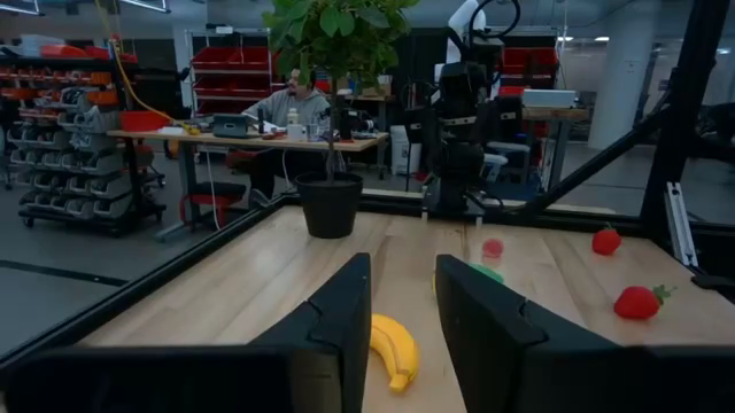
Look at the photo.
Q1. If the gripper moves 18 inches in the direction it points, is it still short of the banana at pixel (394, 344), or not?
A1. no

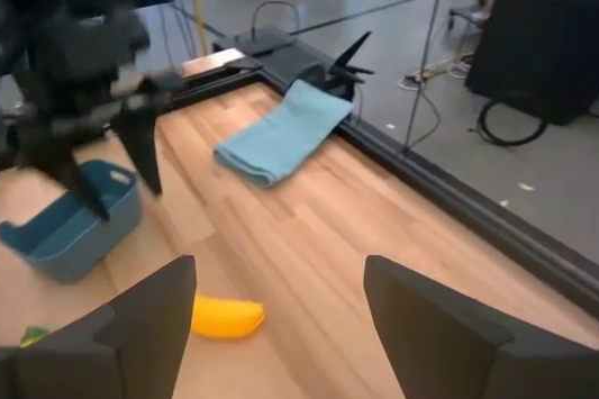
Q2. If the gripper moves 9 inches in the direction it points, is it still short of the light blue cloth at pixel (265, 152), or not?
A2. yes

